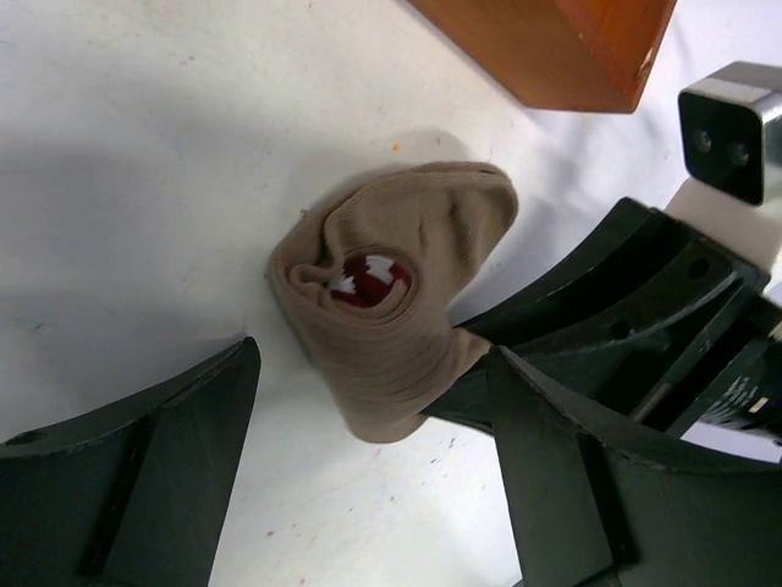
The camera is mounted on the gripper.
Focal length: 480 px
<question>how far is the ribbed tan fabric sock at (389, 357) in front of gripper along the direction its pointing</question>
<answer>roughly 6 millimeters</answer>
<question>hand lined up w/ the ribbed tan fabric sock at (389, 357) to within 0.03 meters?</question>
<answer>yes</answer>
